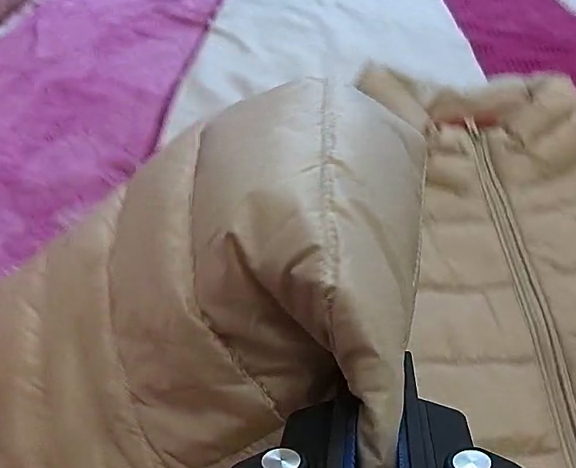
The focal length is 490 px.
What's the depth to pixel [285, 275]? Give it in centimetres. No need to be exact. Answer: That's 9 cm.
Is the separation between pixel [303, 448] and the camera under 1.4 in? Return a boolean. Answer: false
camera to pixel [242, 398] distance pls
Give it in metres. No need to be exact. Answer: Approximately 0.10 m.
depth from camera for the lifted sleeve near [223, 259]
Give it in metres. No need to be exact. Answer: It's roughly 0.10 m from the lens.
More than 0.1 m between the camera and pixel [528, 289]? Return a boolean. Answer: true
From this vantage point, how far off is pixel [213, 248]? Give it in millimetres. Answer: It's 102 mm away.
